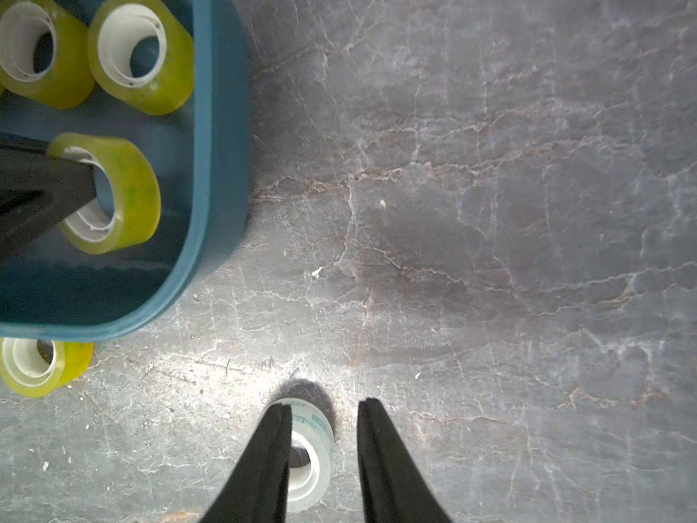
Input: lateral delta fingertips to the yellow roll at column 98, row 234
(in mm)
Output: My estimate is 98 mm left.
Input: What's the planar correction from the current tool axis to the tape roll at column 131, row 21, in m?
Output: Move 0.096 m left and 0.119 m up.
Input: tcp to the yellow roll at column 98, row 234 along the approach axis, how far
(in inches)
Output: Roughly 2.1 in.
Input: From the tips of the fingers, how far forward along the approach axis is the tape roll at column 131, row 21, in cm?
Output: It's 11.5 cm.
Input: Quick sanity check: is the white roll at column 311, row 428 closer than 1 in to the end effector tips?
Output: nope
